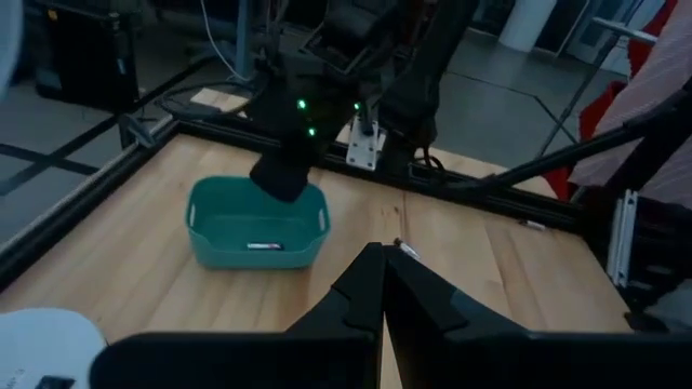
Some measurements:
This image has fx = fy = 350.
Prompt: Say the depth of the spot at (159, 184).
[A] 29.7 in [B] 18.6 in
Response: [B] 18.6 in

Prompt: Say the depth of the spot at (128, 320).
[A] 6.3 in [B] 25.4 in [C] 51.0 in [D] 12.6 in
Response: [D] 12.6 in

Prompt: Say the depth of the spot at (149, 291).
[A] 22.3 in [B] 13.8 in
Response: [B] 13.8 in

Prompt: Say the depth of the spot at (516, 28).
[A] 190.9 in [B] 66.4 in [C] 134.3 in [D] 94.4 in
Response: [A] 190.9 in

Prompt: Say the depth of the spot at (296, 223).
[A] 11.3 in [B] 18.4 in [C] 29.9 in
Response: [B] 18.4 in

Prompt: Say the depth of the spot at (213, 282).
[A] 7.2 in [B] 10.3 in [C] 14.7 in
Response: [C] 14.7 in

